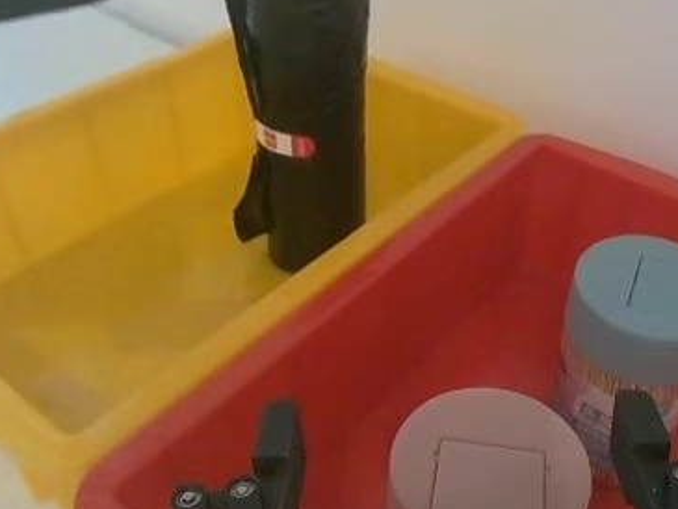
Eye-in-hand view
estimated depth of the pink-lidded jar @ (489, 485): 16.6 cm
estimated depth of the grey-lidded jar @ (638, 318): 20.7 cm
estimated depth of the spot at (49, 158): 34.4 cm
